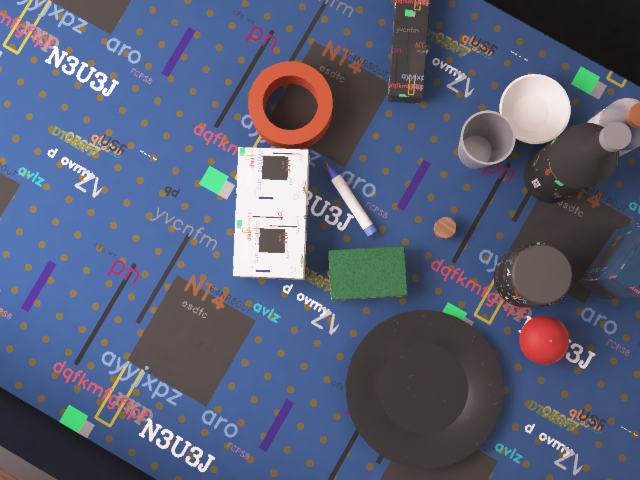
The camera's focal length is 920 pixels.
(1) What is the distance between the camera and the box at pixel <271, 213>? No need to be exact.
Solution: 1.2 m
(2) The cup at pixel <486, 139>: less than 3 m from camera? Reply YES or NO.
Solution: YES
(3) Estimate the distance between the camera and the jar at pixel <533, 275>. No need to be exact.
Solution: 1.2 m
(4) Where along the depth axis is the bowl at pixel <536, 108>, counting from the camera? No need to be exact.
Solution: 1.3 m
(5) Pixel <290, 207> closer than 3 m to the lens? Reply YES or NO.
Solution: YES
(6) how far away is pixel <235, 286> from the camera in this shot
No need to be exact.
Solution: 1.3 m
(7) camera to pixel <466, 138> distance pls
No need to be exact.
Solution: 1.3 m
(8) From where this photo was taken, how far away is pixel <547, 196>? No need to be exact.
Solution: 1.2 m
